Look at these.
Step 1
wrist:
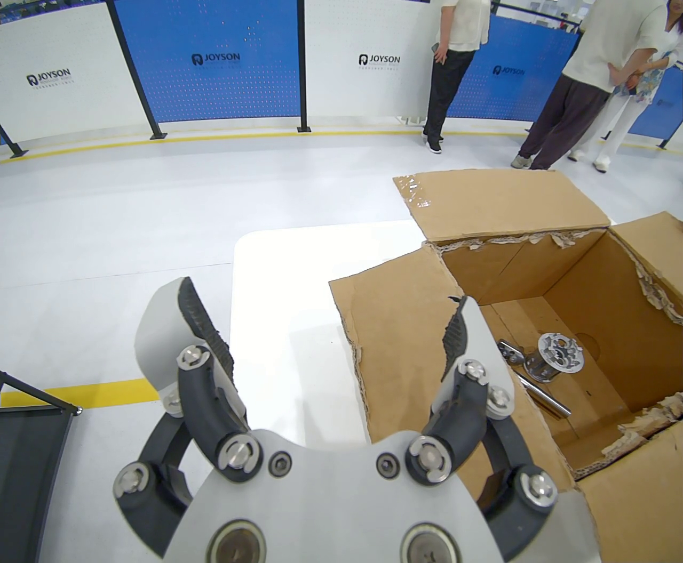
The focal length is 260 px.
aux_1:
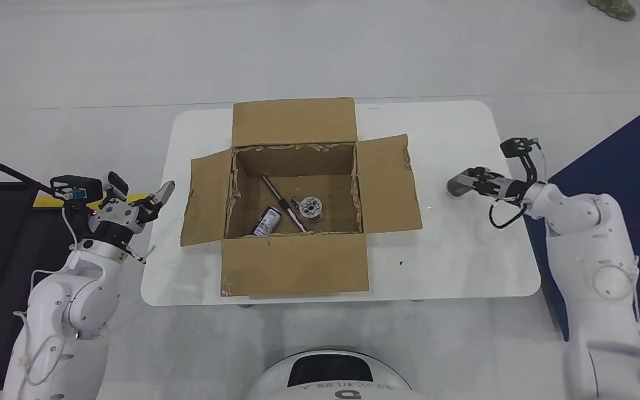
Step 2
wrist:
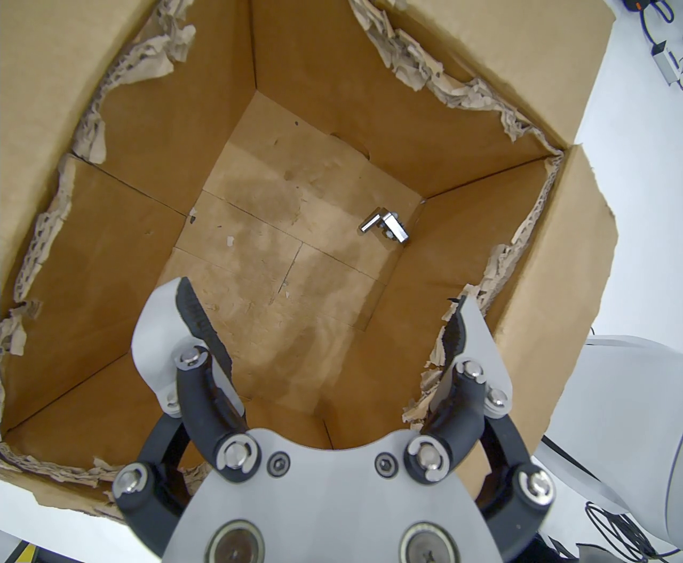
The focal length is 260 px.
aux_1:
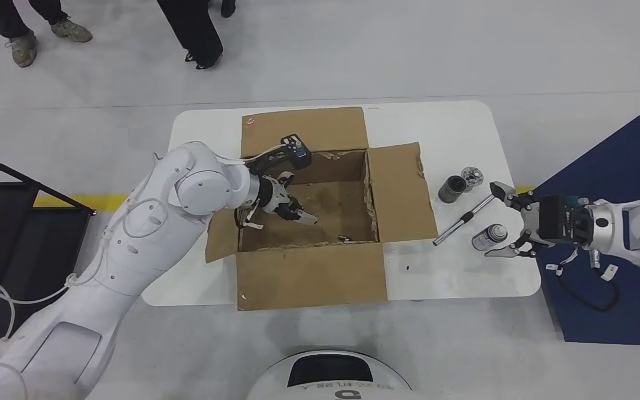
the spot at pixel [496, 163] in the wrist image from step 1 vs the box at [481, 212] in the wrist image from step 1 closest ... the box at [481, 212] in the wrist image from step 1
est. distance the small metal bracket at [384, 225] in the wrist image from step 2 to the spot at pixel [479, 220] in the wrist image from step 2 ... 0.10 meters
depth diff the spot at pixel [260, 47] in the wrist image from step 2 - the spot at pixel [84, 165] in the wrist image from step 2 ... 0.08 meters
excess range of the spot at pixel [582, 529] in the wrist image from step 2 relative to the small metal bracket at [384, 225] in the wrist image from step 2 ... 0.17 meters
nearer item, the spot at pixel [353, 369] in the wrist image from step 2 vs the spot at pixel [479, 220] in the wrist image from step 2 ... the spot at pixel [479, 220] in the wrist image from step 2
